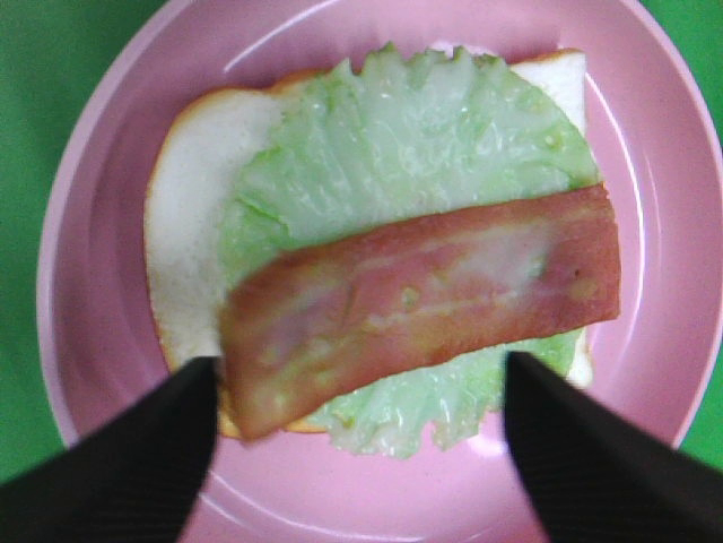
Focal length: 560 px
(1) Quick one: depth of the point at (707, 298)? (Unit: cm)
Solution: 19.3 cm
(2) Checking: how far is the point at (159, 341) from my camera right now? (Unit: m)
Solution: 0.145 m
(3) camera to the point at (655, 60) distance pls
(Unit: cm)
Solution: 17.2 cm
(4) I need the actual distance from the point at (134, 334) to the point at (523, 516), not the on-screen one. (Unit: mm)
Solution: 146 mm
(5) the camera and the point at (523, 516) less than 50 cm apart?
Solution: yes
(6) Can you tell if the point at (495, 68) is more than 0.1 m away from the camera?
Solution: yes
